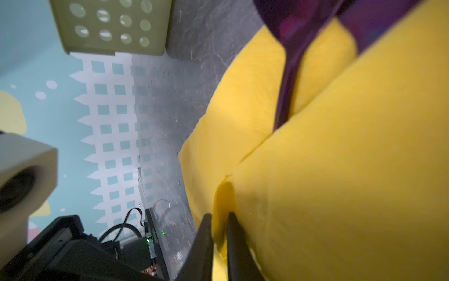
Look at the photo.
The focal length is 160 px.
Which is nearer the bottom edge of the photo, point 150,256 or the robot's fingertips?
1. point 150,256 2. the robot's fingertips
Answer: 1.
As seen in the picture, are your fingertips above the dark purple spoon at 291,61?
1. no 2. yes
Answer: 1.
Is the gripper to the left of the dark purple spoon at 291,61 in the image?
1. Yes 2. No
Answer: 1.
